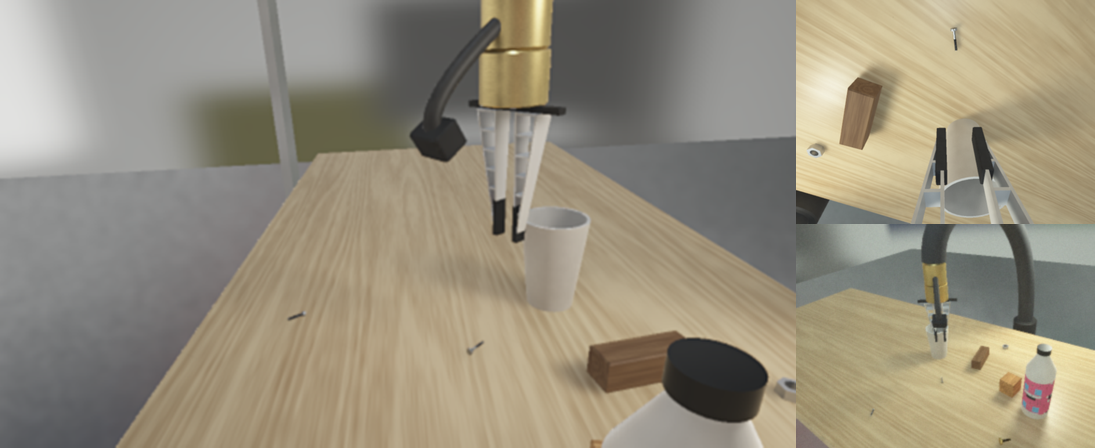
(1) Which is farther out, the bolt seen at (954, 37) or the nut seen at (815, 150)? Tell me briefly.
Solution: The more distant is the nut.
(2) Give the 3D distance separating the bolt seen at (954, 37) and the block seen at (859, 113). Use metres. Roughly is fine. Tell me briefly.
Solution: Roughly 0.14 metres in a straight line.
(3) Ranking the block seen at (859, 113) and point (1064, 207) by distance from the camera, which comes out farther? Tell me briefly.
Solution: I think point (1064, 207).
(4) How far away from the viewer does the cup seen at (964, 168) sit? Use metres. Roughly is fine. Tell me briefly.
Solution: That's 0.18 metres.
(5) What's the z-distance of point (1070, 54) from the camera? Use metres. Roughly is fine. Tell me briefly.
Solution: Roughly 0.22 metres from the viewpoint.
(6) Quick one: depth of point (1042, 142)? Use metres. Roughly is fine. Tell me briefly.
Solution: It's about 0.29 metres away.
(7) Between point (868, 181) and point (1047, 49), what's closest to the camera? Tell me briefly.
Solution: Point (1047, 49) is nearer.
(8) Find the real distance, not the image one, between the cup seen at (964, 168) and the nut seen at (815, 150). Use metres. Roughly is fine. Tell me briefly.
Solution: Just about 0.23 metres.
